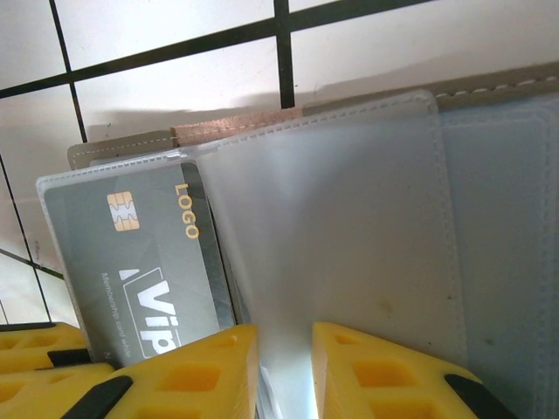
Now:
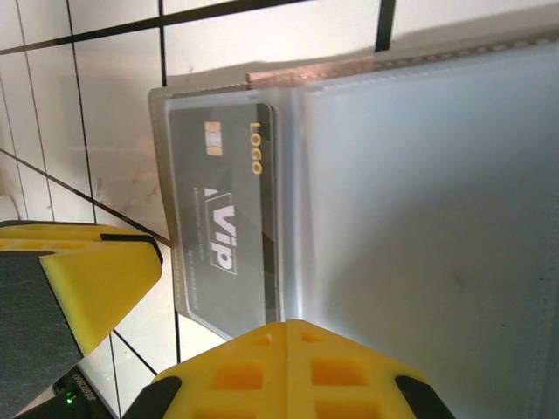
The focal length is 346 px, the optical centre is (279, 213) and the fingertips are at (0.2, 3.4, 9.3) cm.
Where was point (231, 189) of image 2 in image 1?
[159, 263]
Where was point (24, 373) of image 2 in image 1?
out of view
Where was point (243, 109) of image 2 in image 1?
[162, 172]
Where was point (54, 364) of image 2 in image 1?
out of view
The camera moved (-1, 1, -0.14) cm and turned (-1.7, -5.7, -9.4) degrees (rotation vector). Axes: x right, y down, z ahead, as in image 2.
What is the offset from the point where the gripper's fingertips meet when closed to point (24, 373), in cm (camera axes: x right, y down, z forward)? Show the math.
Same point in image 1: out of view, so can't triangulate
Depth by eye ≈ 10.8 cm
Right of the camera ≈ -8.1 cm
Down from the camera ≈ 5.1 cm
Offset = (right, down, depth) - fingertips = (-8.1, 5.1, 10.8) - (0.2, 3.4, 9.3) = (-8.3, 1.7, 1.5) cm
Between the fingers? no
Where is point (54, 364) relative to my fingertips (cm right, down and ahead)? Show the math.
Same point in image 1: out of view, so can't triangulate
Depth by eye ≈ 11.1 cm
Right of the camera = (x - centre x) * depth / focal length = (54 - 279) * 11.1 / 346 = -7.2 cm
Down from the camera = (y - centre y) * depth / focal length = (364 - 213) * 11.1 / 346 = 4.8 cm
Offset = (right, down, depth) - fingertips = (-7.2, 4.8, 11.1) - (0.2, 3.4, 9.3) = (-7.4, 1.4, 1.8) cm
Between the fingers? no
